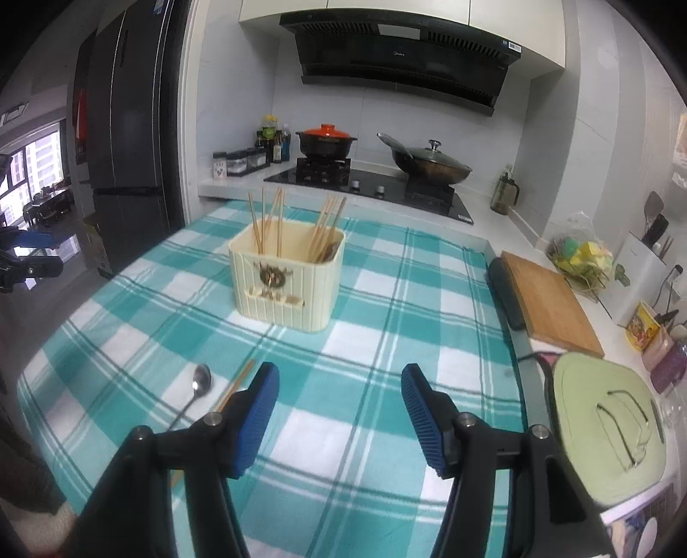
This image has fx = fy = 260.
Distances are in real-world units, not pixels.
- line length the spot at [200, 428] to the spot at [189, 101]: 100 centimetres.
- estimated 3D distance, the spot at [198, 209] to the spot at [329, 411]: 92 centimetres.
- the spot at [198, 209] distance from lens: 88 centimetres.
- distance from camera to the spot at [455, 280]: 58 centimetres.
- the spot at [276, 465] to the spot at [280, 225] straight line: 37 centimetres.
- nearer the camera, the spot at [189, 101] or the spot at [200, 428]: The spot at [200, 428].
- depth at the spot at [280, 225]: 44 centimetres.
